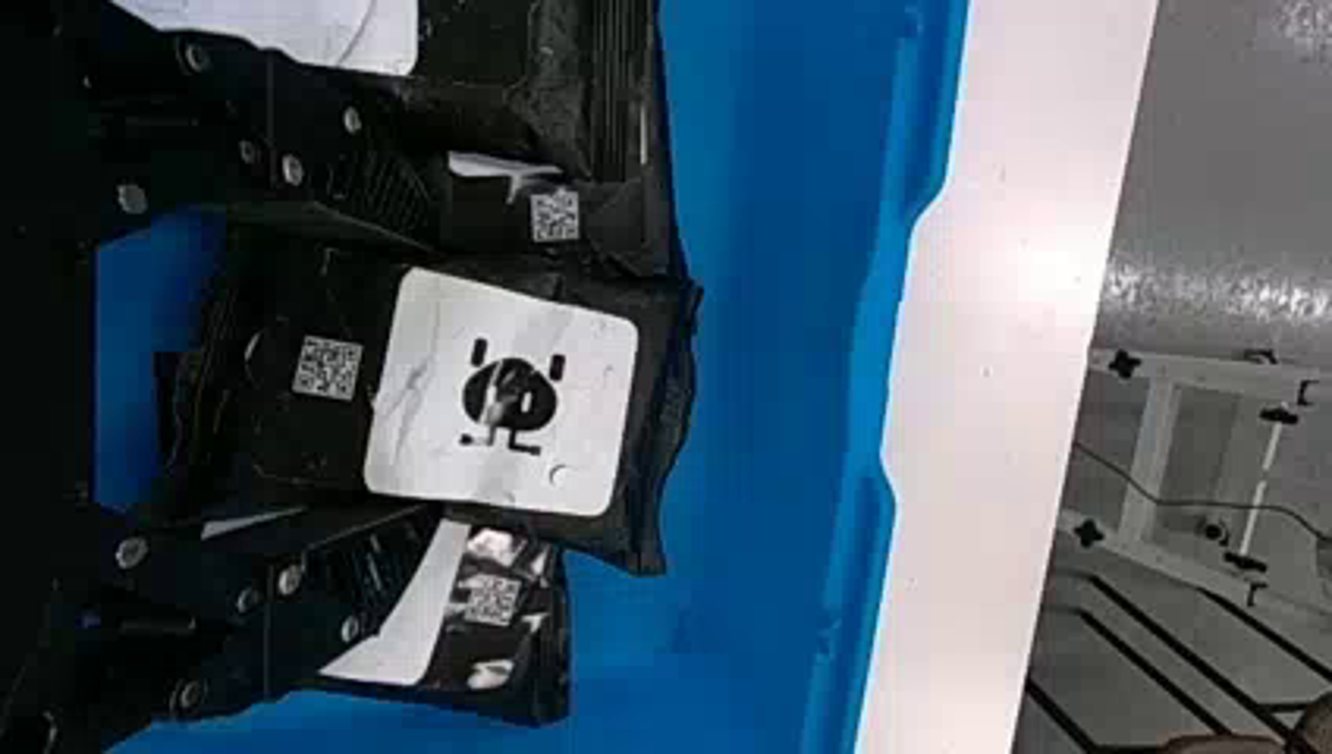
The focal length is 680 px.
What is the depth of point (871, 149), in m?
0.190
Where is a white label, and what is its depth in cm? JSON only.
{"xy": [501, 400], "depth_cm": 16.9}
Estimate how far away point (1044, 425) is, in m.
0.336
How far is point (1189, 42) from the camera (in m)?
1.450
